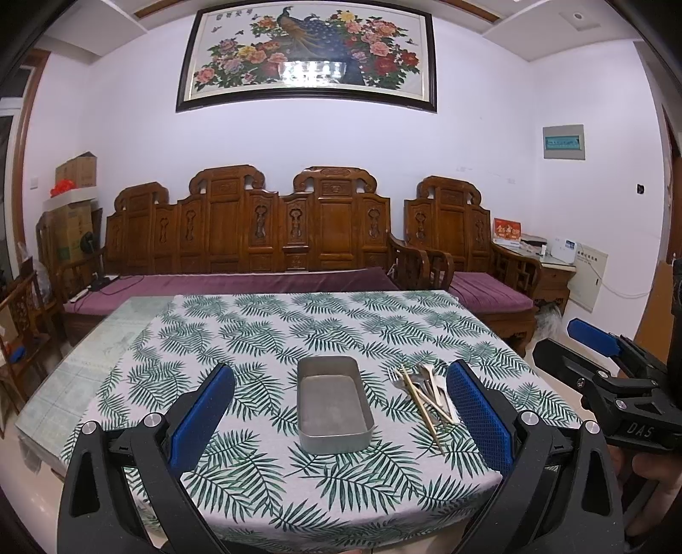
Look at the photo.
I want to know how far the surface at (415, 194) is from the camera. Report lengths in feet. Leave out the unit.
5.4

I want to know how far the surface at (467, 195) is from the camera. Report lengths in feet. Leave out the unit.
5.4

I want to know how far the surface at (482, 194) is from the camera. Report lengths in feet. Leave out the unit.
5.5

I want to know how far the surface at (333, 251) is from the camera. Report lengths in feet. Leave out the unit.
5.3

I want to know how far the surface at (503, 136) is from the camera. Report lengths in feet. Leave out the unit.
5.0

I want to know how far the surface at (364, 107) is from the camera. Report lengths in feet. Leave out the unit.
4.6

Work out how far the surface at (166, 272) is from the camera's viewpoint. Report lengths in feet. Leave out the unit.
4.9

